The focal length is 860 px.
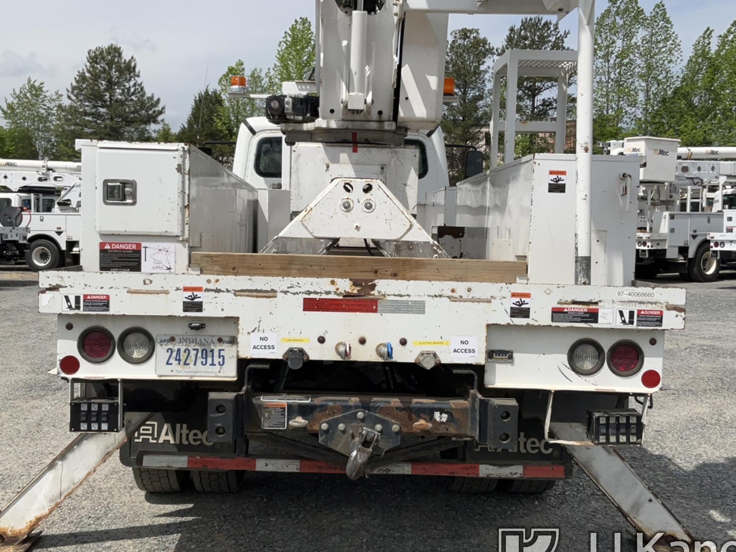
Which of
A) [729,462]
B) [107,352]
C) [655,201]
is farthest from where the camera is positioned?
[655,201]

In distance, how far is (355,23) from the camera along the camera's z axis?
4.87 meters

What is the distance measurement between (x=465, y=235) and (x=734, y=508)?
2329mm

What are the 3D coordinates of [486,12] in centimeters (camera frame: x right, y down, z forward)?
(69, -153, 501)

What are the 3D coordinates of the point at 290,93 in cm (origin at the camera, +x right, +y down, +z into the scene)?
(-69, -163, 762)

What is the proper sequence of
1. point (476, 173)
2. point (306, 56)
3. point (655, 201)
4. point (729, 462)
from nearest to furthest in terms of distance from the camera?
point (729, 462) < point (476, 173) < point (655, 201) < point (306, 56)

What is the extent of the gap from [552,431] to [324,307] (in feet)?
3.86

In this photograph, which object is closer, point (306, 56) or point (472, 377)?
point (472, 377)

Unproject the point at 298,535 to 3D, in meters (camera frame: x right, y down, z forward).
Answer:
(-0.35, 1.30, 4.25)

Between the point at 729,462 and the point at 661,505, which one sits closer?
the point at 661,505

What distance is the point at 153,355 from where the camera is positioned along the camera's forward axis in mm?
3450

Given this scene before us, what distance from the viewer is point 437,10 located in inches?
200

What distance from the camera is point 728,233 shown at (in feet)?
64.0

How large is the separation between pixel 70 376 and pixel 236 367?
677mm

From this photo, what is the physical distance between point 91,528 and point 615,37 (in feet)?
123

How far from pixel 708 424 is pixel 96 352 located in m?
5.26

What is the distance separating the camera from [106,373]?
3.45 metres

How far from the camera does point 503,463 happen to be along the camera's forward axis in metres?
3.88

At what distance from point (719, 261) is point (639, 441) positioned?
759 inches

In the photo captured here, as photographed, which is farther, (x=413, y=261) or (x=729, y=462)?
(x=729, y=462)

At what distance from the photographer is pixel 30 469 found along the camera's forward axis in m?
5.31

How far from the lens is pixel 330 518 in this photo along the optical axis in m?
4.51

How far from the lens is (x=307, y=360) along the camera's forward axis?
3.45m
